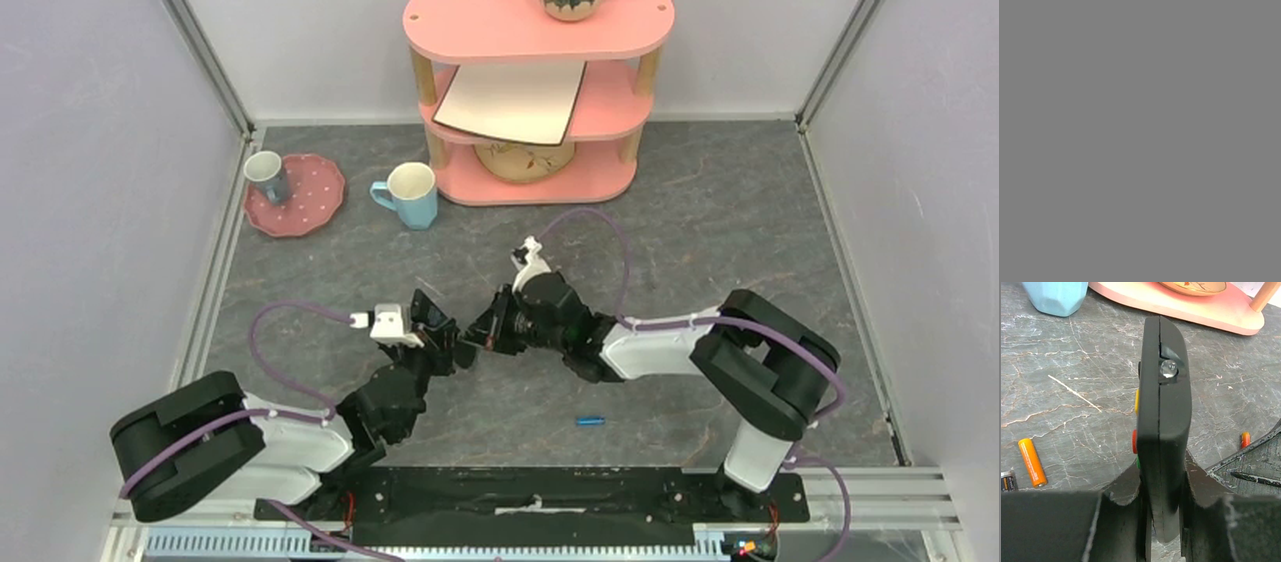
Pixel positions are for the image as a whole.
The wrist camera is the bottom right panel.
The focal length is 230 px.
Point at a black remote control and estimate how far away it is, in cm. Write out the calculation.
Location: (1162, 393)
Edge pixels: (1136, 428), (1188, 430)
Apparent size = sqrt((1188 - 1136)^2 + (430 - 428)^2) = 52 px
True size: about 1.4 cm
Distance from the camera = focal length * true size / apparent size = 230 * 1.4 / 52 = 6.2 cm
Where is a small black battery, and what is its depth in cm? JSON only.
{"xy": [1006, 482], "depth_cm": 17.2}
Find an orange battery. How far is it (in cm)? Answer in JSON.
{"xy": [1032, 462], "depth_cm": 18.7}
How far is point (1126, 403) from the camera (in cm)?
26.7
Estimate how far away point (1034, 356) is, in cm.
25.1
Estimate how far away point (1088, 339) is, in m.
0.296
